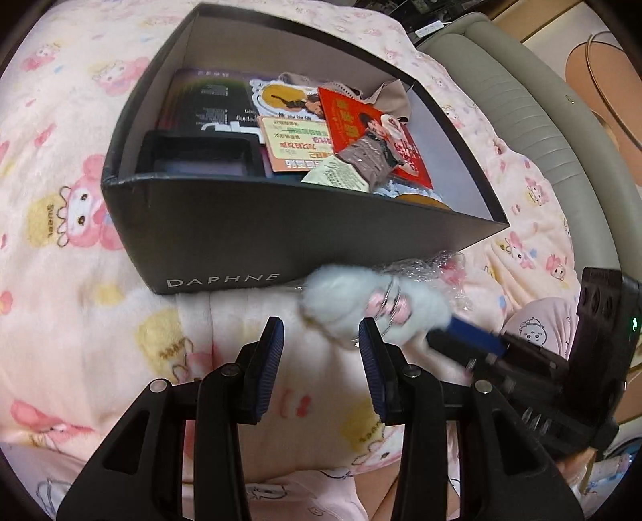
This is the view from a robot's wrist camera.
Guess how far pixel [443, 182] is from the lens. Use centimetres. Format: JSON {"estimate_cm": 26.7}
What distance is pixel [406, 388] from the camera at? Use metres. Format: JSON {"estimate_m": 0.071}
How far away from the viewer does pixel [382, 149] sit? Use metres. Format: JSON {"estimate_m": 0.198}
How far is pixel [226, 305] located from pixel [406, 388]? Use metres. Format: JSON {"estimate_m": 0.130}
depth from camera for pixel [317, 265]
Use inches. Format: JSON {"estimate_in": 6.5}
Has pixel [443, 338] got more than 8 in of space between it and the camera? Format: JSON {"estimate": false}
